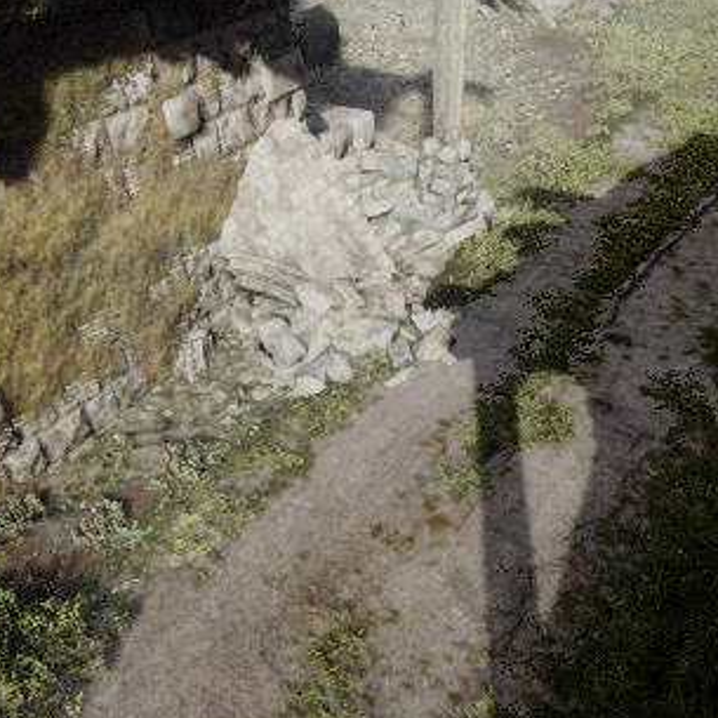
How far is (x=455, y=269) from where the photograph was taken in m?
10.5

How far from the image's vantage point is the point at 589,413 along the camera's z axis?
7.88 meters

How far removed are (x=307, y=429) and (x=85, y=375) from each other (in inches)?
91.4

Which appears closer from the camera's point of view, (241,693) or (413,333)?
(241,693)

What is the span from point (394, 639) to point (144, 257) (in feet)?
16.1

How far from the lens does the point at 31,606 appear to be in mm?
6893

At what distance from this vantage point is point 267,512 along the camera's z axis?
286 inches

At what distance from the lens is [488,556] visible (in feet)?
21.4

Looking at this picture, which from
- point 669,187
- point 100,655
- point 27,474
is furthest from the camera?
point 669,187

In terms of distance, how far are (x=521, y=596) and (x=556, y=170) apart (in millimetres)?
8011

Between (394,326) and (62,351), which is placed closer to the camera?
(62,351)

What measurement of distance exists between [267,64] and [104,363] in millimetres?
3912

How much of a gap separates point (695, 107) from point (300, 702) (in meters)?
12.0

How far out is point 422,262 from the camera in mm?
10253

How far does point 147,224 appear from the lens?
8.53 meters

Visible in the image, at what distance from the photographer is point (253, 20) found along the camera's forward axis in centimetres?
917

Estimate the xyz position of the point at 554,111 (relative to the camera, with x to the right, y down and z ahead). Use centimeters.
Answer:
(363, -439, 1421)

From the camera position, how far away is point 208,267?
31.1ft

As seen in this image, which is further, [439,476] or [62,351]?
[62,351]

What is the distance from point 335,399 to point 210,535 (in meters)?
2.13

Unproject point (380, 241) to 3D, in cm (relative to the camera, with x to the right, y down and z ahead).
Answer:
(35, -152, 1063)

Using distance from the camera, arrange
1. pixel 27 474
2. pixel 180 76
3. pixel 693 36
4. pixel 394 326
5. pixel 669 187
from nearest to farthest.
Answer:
pixel 27 474 < pixel 180 76 < pixel 394 326 < pixel 669 187 < pixel 693 36

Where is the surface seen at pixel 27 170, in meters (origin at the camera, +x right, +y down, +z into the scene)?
(-2.78, -1.53, 7.27)
